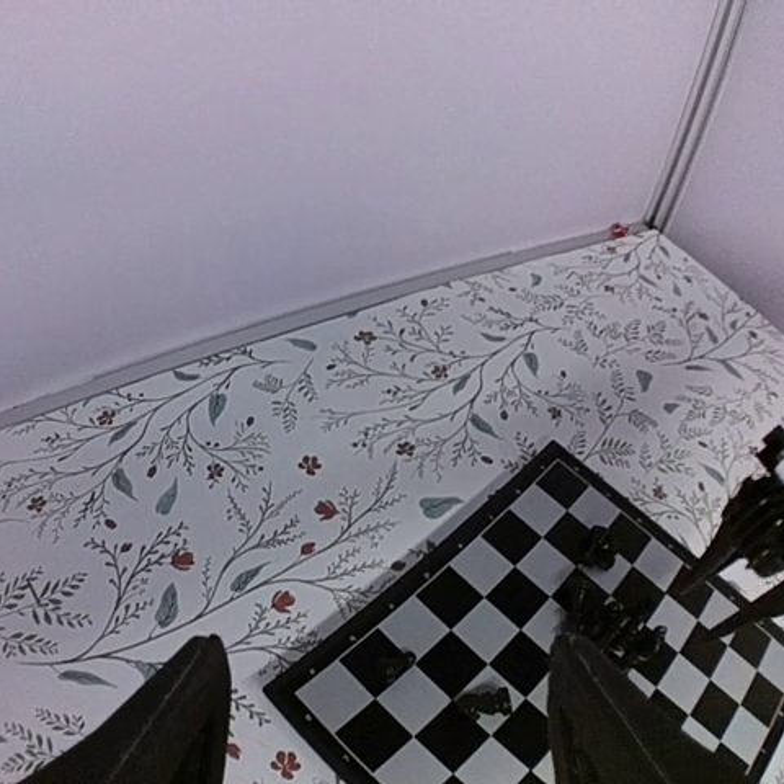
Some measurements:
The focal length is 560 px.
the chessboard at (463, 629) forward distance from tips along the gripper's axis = 6 inches
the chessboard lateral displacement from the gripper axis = 2 inches right
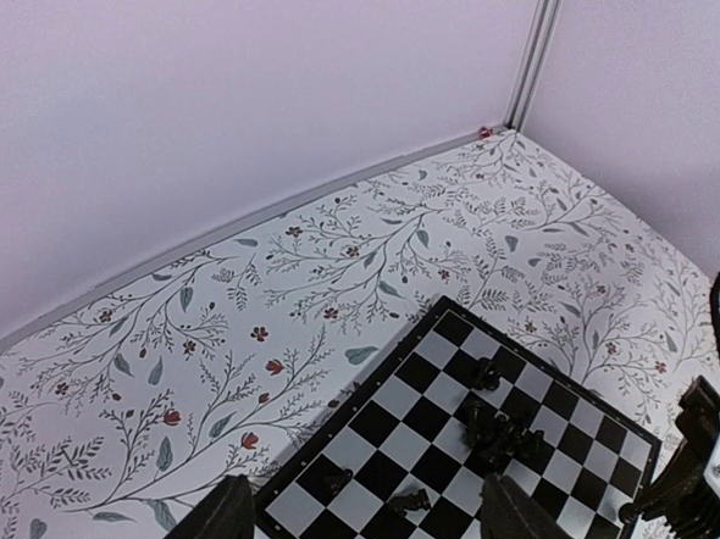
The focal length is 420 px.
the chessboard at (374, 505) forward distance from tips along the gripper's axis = 5 inches
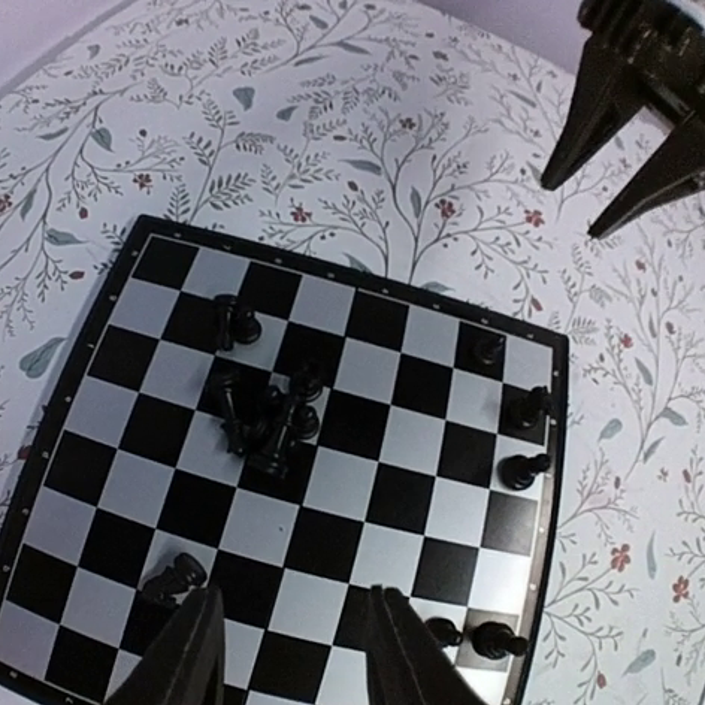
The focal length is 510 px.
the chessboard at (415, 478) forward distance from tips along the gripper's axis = 5 inches
